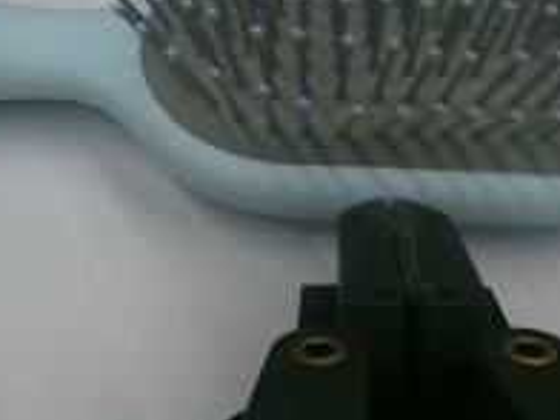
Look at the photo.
Input: Let me know how far beyond the point at (352, 284) the point at (1, 395) sits along the viewing direction. Give it in centimetres.
Output: ~2.9 centimetres
Input: Estimate the distance from the camera to the point at (361, 367). Give it in centimetres.
Output: ~6.4 centimetres
Input: Estimate the camera's range to the point at (518, 178). Give it in centimetres.
Output: ~10.7 centimetres
